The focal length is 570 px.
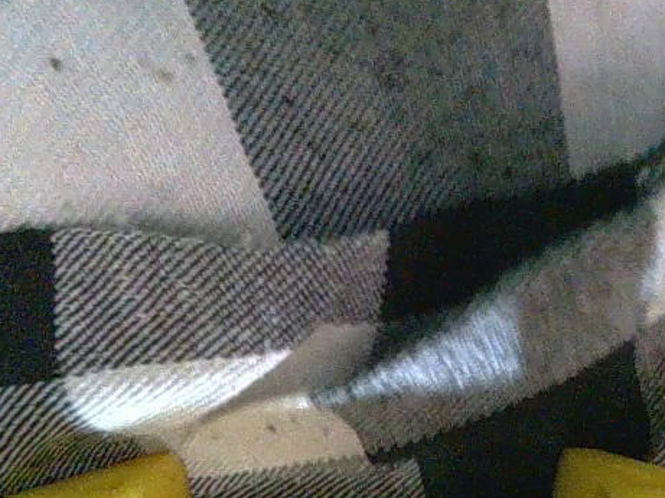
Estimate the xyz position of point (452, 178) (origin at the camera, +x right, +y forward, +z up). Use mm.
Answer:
(17, 79, 10)

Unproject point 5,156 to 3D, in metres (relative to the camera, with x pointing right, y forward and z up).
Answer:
(-0.042, 0.075, 0.012)

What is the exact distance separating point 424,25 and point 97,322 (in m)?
0.059

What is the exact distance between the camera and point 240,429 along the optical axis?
0.089 meters

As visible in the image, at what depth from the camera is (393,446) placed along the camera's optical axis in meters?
0.090

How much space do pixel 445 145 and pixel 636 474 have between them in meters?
0.054

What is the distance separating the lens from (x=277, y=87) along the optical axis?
0.242 ft

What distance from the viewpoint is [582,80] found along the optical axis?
2.91 inches

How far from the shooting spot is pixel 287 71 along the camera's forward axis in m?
0.073

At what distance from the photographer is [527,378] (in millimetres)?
85

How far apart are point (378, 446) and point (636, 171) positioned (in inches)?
2.25

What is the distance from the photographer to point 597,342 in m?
0.084

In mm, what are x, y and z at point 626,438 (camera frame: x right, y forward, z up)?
(49, 90, -31)

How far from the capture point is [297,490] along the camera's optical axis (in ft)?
0.302

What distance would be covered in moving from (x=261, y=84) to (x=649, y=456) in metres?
0.084

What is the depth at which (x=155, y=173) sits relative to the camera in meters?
0.078
